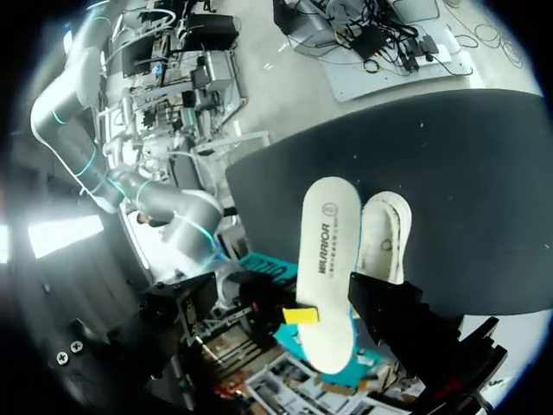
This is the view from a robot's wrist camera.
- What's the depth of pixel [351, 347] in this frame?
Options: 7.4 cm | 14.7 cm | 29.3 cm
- 14.7 cm
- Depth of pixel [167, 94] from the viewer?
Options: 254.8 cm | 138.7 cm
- 138.7 cm
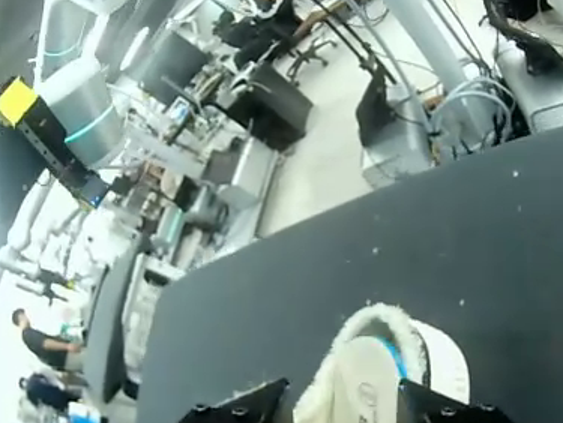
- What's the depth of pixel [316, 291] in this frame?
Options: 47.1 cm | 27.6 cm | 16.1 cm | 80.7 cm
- 27.6 cm
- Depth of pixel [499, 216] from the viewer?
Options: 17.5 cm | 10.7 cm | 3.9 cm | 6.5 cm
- 17.5 cm
